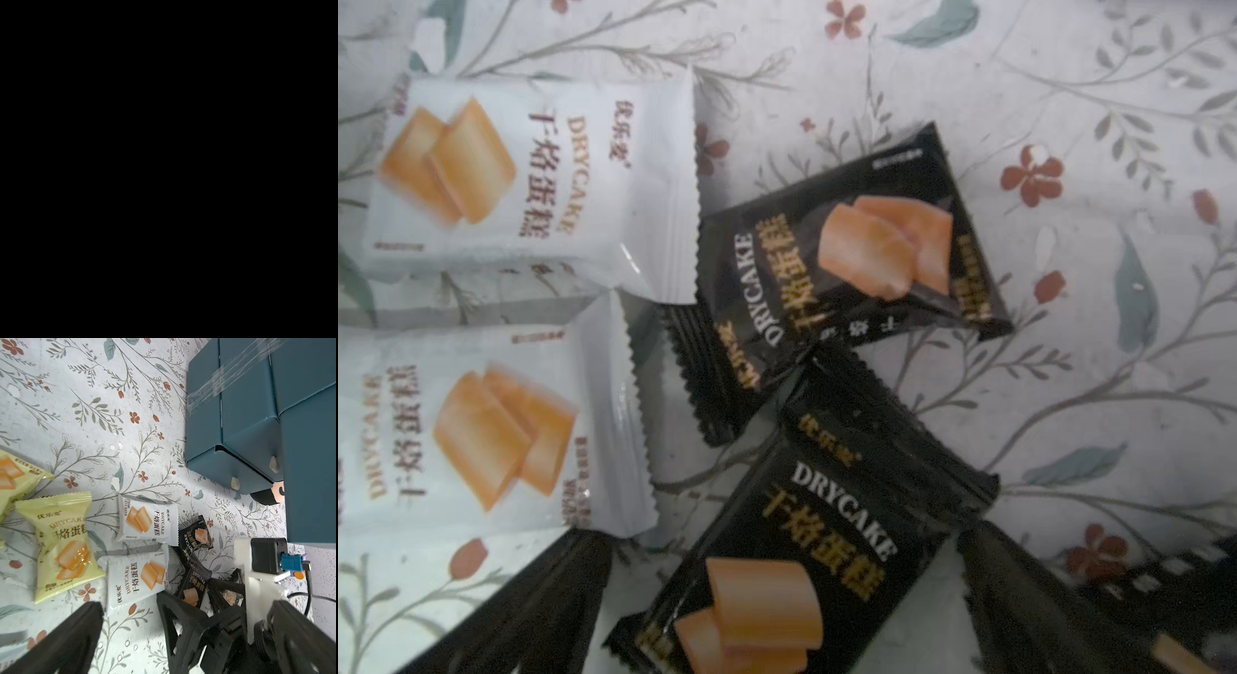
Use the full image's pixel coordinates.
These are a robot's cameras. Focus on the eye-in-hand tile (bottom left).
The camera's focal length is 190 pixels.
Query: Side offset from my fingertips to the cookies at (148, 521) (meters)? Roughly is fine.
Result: left by 0.05 m
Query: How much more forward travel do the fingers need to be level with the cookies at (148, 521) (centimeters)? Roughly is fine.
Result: 13 cm
